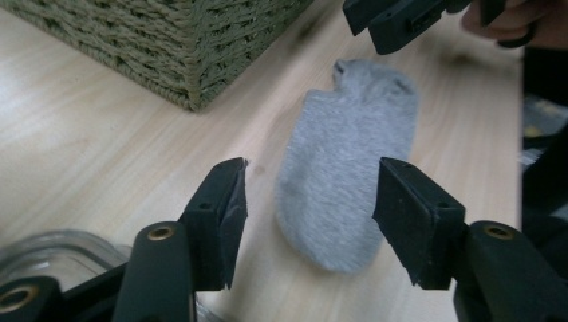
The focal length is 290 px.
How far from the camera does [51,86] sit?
0.550ft

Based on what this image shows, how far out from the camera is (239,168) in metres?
0.094

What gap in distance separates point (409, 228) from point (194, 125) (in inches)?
5.18

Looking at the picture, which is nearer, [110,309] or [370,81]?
[110,309]

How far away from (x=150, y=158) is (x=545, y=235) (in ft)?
0.999

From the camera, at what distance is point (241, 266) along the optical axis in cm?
13.3

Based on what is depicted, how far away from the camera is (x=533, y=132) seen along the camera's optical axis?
1186 mm

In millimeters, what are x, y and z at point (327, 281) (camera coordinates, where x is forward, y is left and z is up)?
(136, -21, -57)

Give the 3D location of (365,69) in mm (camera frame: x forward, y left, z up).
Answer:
(212, -60, 67)

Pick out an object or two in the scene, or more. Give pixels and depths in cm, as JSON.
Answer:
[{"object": "grey sock", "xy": [348, 154], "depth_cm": 17.8}]

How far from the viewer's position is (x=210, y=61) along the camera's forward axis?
15.9cm

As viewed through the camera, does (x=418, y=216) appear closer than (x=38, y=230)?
Yes

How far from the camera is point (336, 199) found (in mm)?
161

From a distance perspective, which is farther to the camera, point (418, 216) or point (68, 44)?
point (68, 44)

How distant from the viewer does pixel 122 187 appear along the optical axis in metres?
0.143

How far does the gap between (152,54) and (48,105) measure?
6.6 centimetres

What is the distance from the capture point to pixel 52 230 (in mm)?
127
